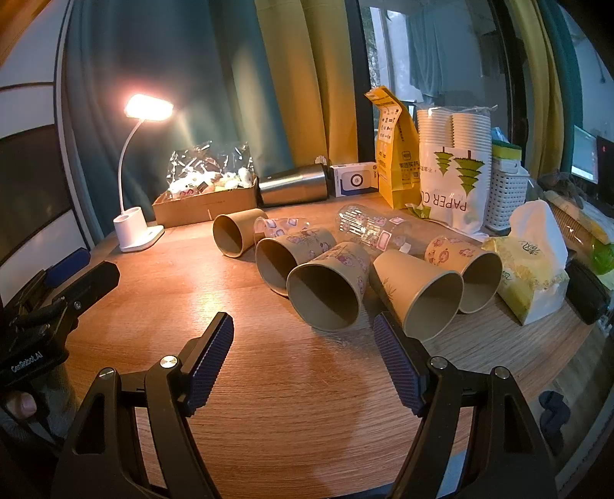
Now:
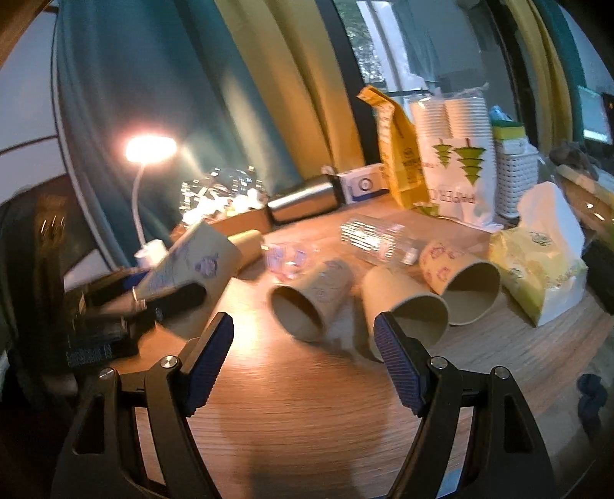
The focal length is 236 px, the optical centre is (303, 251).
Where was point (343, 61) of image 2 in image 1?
[356, 60]
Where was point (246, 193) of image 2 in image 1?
[236, 171]
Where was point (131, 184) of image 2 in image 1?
[119, 147]
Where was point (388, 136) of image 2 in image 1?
[389, 137]
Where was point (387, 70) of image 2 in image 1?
[385, 78]
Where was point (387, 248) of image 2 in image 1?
[386, 238]
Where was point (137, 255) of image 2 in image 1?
[116, 220]
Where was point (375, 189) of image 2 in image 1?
[365, 187]
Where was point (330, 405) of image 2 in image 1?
[333, 388]
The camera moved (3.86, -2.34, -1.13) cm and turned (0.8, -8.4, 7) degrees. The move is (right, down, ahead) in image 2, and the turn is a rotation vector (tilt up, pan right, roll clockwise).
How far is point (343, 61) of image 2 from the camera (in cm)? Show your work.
Same point in image 1: (356, 60)
Lens distortion: too large to triangulate
Depth ≈ 46.8 cm
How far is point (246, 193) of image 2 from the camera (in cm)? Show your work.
Same point in image 1: (236, 171)
Lens distortion: too large to triangulate
Depth ≈ 57.3 cm
